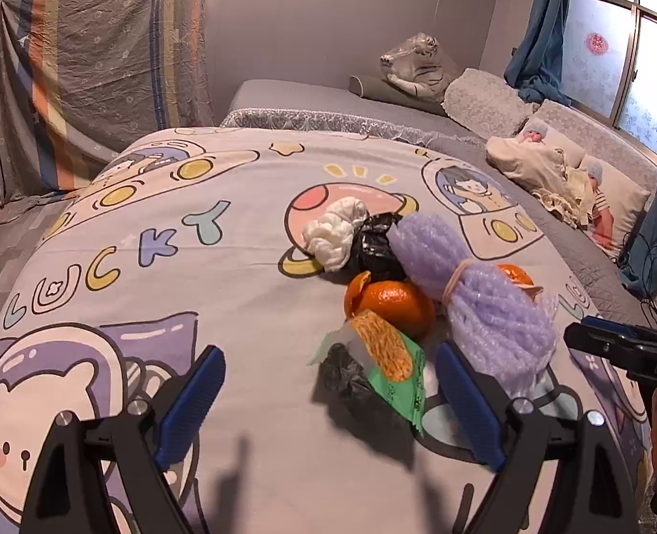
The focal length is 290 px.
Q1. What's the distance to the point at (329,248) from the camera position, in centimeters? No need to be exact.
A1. around 23 cm

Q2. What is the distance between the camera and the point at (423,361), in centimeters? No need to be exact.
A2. around 17 cm

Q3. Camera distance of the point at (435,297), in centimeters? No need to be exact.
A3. around 18 cm

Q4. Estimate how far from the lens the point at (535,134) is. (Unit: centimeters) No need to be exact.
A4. around 109 cm

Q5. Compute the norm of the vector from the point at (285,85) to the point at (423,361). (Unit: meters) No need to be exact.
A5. around 1.92 m

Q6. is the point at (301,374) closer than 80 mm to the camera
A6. nope

